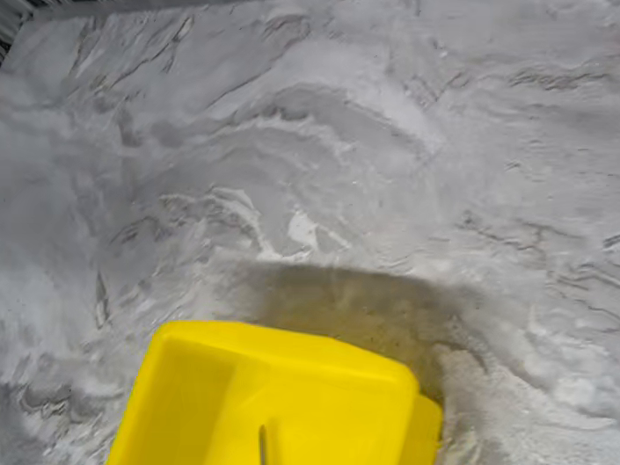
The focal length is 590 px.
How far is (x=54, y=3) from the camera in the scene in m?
0.851

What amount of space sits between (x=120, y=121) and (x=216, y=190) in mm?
161

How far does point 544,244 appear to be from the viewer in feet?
1.188

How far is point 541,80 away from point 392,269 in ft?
0.561

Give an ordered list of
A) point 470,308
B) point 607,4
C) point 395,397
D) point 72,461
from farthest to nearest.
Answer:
point 72,461 → point 607,4 → point 470,308 → point 395,397

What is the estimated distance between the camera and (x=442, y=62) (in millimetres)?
466

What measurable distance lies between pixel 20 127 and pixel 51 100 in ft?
0.135

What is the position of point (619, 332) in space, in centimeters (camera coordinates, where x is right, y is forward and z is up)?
(18.2, 31.5, -5.6)

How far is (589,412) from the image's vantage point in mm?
308

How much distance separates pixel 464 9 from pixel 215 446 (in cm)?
36.4

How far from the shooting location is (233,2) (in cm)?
63.3

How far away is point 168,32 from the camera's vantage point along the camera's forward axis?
66.6cm

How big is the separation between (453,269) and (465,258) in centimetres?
1.1

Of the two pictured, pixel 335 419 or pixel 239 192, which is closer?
pixel 335 419

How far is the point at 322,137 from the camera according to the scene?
1.643ft

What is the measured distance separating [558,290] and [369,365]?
0.130 m

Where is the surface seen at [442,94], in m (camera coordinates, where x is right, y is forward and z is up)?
(0.106, 0.453, 0.101)

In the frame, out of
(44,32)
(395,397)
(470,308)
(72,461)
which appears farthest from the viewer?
(44,32)

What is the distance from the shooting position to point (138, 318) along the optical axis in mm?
525

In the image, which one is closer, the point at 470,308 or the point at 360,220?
the point at 470,308

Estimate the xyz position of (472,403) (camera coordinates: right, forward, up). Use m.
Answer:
(0.100, 0.349, -0.097)

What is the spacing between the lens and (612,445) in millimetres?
296

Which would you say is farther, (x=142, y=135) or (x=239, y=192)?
(x=142, y=135)
